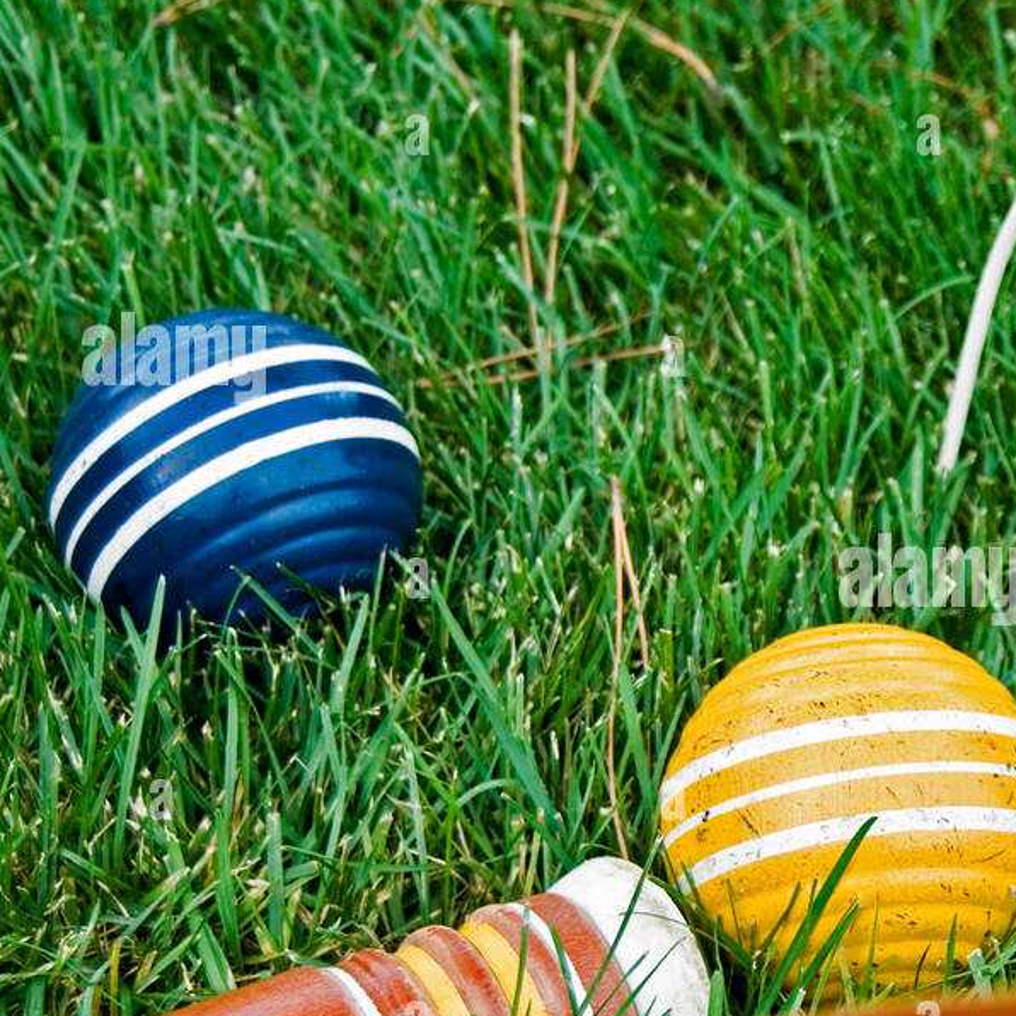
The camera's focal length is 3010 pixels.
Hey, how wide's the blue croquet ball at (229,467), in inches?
roughly 3 inches

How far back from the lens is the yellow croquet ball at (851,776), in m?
I'd estimate 0.63 metres.

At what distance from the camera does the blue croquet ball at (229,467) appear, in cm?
69 centimetres, roughly.

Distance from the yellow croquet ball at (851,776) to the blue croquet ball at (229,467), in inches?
Best guess: 7 inches.

